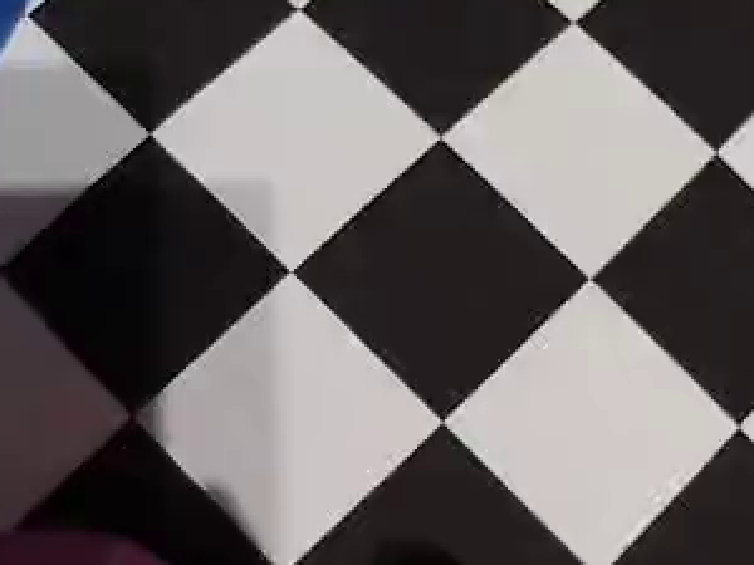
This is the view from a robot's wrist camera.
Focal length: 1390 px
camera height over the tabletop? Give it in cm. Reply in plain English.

It's 12.3 cm up.

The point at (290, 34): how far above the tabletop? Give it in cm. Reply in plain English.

It's 0.0 cm up.

